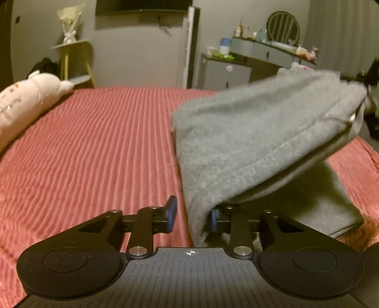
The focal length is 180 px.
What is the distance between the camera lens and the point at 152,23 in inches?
56.41

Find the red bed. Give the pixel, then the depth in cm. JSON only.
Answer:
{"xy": [95, 142], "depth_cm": 32.1}

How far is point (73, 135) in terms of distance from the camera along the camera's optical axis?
330mm

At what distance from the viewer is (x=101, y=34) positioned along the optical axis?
1.405 m

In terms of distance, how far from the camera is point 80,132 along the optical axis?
1.121 feet

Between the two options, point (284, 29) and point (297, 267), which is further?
point (284, 29)

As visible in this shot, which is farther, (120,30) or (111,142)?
(120,30)

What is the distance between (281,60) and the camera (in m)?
1.332

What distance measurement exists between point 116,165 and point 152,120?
16.8 centimetres

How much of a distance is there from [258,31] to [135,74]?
1.397 metres

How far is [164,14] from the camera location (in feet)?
4.524

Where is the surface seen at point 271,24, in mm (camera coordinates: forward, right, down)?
(1378, 874, -1450)

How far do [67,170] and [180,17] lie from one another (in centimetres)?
187.8

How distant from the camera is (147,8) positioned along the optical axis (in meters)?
1.251

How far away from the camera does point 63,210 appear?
19.6cm

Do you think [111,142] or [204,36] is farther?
[204,36]

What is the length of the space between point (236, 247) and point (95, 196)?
22.4cm

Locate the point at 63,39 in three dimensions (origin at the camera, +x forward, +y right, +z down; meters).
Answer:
(1.144, -1.268, -1.184)
